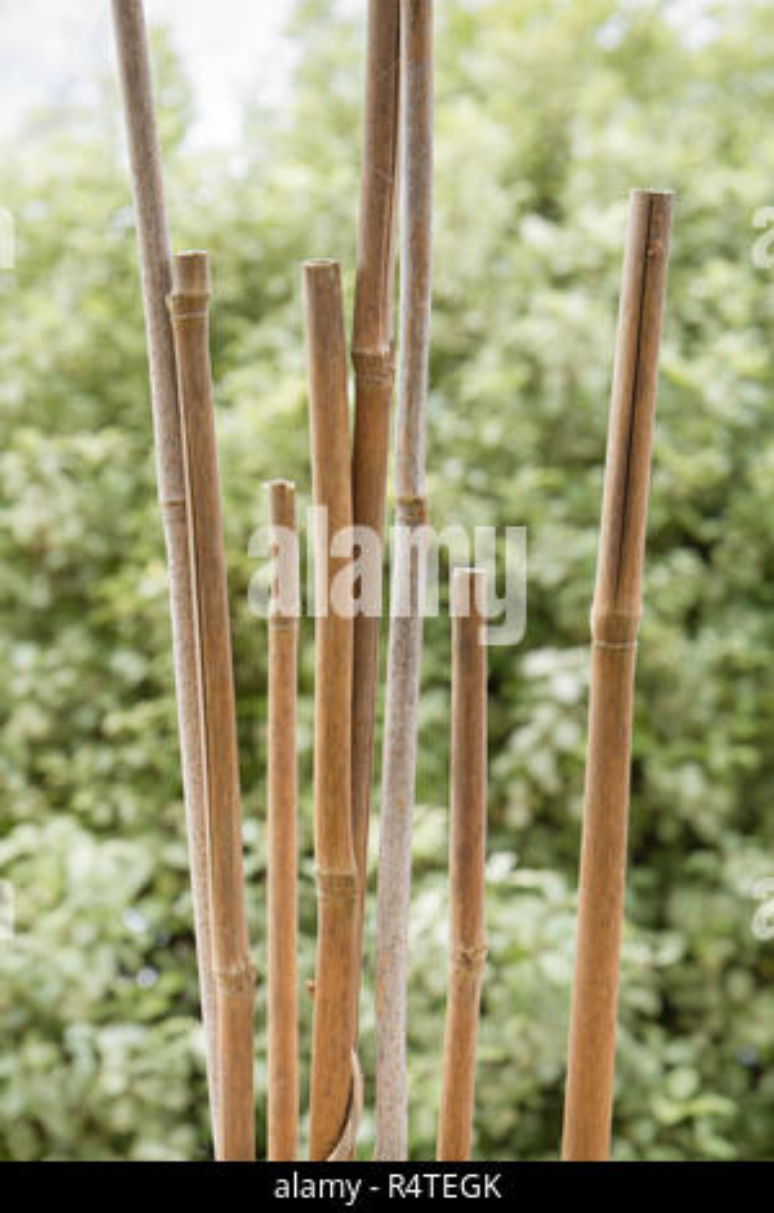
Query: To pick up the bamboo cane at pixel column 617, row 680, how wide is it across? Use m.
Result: 0.011 m wide.
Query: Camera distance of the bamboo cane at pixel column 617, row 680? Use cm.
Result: Its depth is about 56.5 cm.
